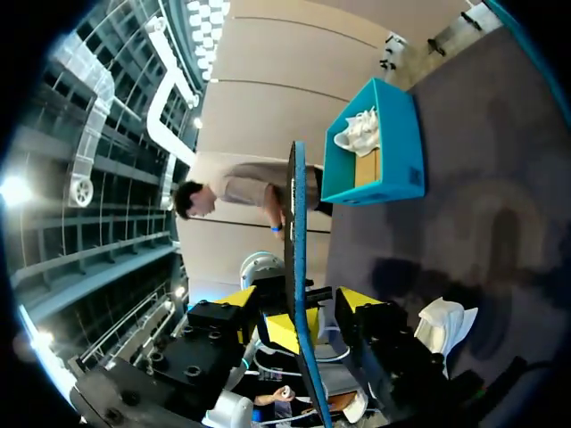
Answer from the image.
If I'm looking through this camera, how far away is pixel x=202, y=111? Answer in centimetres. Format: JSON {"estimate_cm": 150}
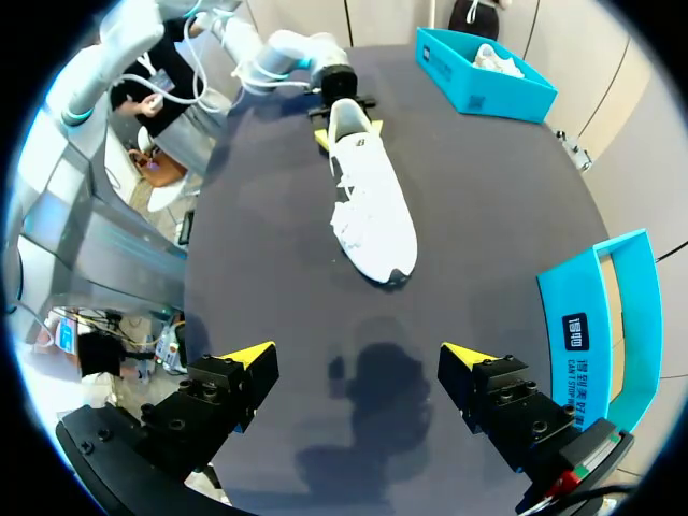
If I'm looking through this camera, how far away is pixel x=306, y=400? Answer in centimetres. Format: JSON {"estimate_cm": 28}
